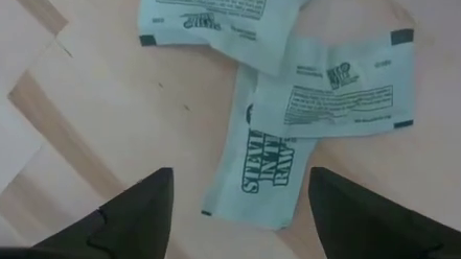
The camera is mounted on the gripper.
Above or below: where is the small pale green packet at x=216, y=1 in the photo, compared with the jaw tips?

above

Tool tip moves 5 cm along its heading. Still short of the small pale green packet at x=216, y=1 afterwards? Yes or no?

no

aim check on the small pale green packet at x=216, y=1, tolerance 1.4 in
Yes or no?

no

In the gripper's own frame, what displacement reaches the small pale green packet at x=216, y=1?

left 0.9 cm, up 5.3 cm, forward 2.7 cm

